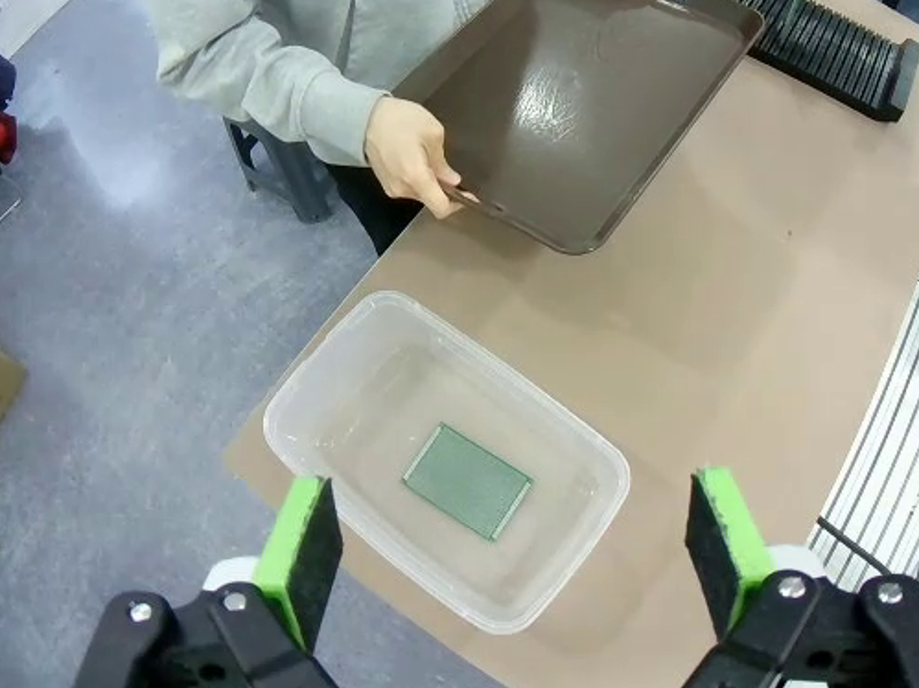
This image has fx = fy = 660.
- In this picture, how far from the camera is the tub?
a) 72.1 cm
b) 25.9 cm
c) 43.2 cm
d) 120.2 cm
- a)
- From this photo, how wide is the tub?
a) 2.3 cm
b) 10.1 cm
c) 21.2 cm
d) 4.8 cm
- c)
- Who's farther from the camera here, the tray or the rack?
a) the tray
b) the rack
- b)
